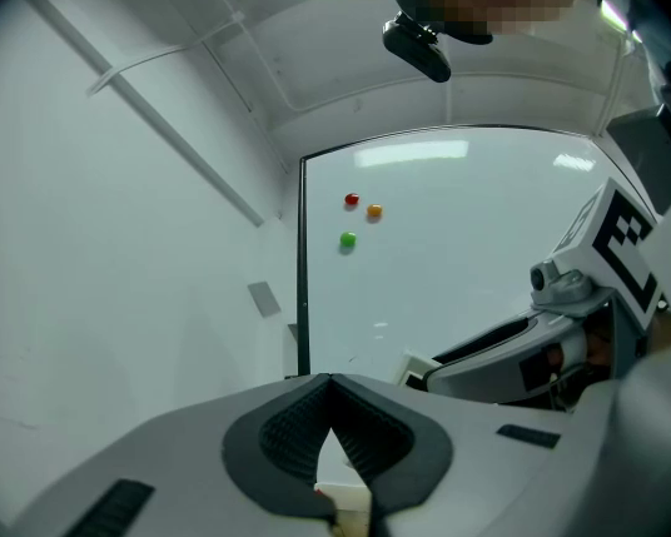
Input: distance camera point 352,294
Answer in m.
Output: Roughly 0.295 metres
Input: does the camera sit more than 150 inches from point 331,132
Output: No
